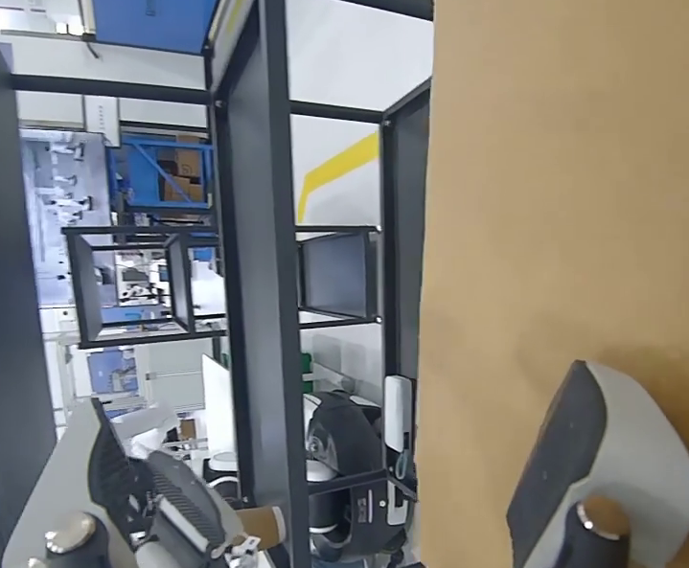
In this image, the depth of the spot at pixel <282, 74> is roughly 0.545 metres.
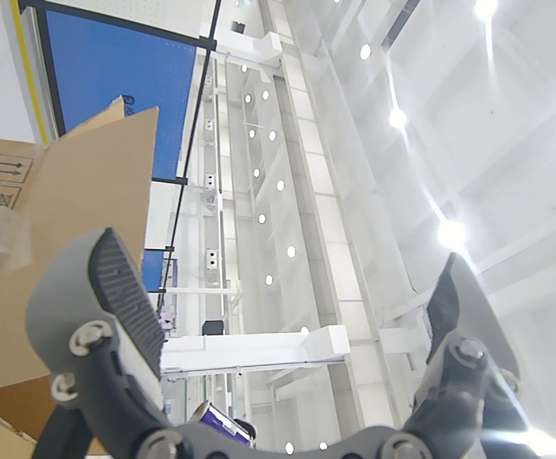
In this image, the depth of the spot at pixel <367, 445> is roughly 0.057 metres.
